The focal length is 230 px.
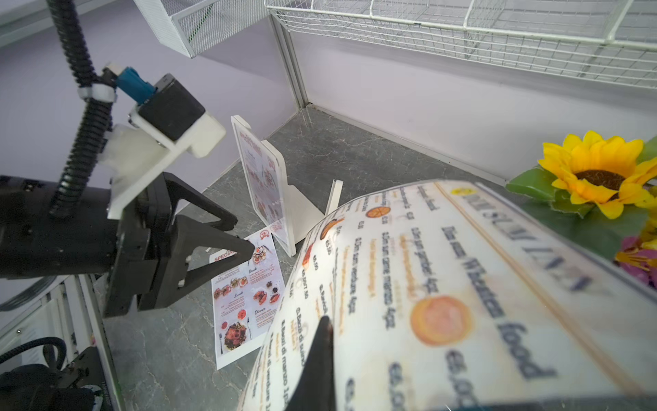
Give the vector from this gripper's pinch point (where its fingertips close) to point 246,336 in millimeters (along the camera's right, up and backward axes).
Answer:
(-145, -168, -299)

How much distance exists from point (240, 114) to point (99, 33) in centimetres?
29.6

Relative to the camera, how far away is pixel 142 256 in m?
0.142

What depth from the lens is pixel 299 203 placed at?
536 millimetres

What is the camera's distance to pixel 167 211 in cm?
16.7

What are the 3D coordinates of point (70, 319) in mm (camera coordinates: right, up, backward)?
(-539, -231, -476)

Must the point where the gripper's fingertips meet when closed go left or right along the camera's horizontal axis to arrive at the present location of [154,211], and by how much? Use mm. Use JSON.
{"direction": "left", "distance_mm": 124}

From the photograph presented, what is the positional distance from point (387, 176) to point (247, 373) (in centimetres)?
44.1

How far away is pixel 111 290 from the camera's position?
0.135m

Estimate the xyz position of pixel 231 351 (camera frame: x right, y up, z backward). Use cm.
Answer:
(-16.6, -23.7, -38.6)

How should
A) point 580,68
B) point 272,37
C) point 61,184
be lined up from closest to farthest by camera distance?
point 61,184 → point 580,68 → point 272,37

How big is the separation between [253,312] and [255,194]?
8.25 inches

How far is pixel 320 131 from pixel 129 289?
23.37 inches

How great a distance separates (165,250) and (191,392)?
345 mm

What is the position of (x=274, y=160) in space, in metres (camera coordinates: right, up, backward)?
(-0.077, 0.051, -0.316)

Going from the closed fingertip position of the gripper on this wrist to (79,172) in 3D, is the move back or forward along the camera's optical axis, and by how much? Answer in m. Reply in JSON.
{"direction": "forward", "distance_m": 0.031}

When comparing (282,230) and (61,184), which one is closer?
(61,184)

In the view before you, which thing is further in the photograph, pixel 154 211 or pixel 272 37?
pixel 272 37

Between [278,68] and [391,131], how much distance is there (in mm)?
379

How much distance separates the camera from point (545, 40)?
0.206m

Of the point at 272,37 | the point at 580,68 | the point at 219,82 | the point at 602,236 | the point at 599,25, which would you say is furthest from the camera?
the point at 272,37

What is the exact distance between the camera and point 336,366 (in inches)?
2.63

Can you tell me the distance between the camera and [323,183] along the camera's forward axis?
562 millimetres

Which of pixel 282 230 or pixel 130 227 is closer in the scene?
pixel 130 227

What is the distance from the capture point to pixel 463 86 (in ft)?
1.396

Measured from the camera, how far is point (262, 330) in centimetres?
39.5

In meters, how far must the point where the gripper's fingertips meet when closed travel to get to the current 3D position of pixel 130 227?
0.137
